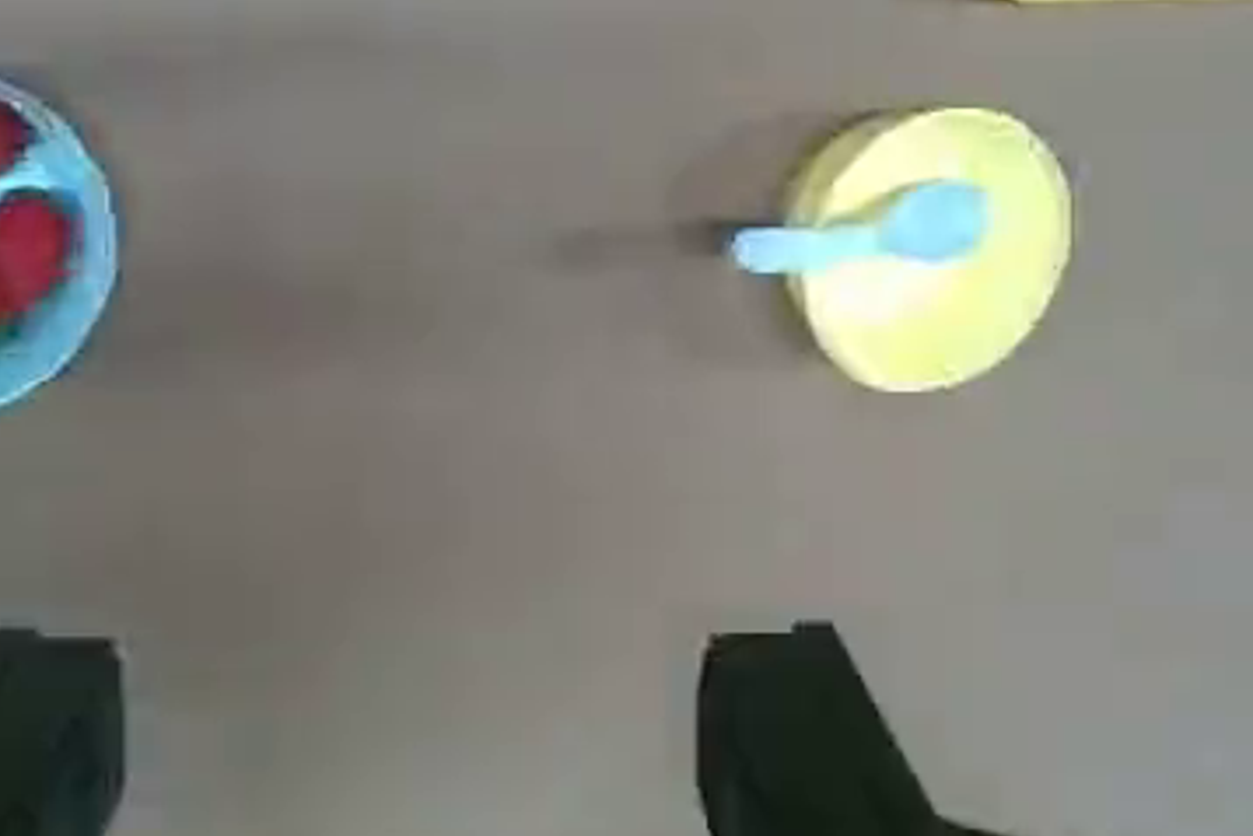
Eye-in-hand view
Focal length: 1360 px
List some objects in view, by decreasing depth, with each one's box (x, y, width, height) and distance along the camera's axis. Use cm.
- yellow bowl: [788, 108, 283, 284], 57.3 cm
- light blue spoon: [732, 178, 255, 98], 55.1 cm

